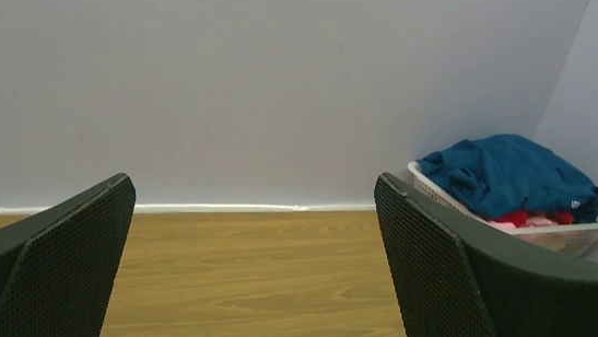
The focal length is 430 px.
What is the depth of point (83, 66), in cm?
67.4
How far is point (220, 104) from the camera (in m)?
0.760
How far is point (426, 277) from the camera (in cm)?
10.2
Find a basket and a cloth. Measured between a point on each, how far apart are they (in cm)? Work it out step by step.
Basket: pixel (574, 240), depth ≈ 78.0 cm
Cloth: pixel (501, 174), depth ≈ 75.8 cm
Offset across the image ≈ 19.3 cm
Depth offset = 78.0 − 75.8 = 2.2 cm
Straight-line distance = √(offset across the image² + depth offset²) = √(19.3² + 2.2²) = 19.4 cm
